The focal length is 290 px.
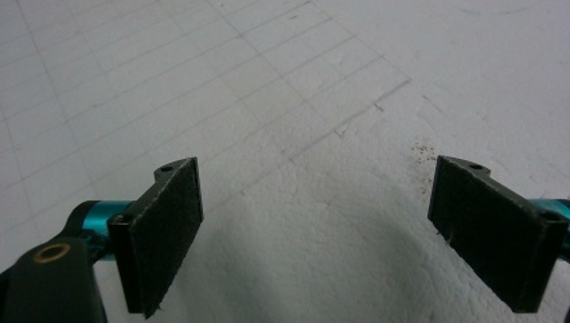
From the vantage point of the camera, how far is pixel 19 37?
0.166 metres

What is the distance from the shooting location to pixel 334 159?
0.393 feet

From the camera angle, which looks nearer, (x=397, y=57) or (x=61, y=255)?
(x=61, y=255)

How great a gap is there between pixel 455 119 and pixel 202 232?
0.379ft

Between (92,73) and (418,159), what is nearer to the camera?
(418,159)

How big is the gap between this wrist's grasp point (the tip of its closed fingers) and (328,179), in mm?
9

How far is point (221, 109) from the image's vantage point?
13.5 cm

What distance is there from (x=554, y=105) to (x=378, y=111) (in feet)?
0.255

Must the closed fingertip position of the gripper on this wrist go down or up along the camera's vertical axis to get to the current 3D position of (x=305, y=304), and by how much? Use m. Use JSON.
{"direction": "down", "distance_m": 0.040}

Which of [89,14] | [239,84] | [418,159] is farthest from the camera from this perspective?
[89,14]

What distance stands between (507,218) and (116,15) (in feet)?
0.688

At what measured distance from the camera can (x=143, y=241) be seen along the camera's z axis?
0.211 ft

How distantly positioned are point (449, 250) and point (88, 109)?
0.541ft

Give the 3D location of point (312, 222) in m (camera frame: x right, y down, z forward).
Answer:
(0.010, 0.023, 0.108)

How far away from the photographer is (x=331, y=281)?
0.098m

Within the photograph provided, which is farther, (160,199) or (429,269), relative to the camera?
(429,269)

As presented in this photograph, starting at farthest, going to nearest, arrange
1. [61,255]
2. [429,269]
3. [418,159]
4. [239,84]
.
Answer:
[239,84], [418,159], [429,269], [61,255]

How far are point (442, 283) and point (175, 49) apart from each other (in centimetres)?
16.1

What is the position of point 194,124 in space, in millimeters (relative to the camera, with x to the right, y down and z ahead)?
(-41, -16, 131)

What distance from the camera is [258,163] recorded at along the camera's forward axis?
120mm

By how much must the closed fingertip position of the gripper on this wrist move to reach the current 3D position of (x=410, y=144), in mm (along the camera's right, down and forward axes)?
(44, -13, 10)

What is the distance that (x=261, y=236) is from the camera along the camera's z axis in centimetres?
10.6

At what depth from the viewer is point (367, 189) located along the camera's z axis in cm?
11.3

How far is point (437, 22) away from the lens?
158mm

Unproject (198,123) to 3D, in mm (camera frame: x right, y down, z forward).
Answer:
(-39, -17, 132)

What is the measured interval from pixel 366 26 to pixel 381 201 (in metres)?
0.101

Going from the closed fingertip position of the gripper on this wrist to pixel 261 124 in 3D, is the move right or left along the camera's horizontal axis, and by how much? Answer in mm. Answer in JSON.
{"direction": "left", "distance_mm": 19}
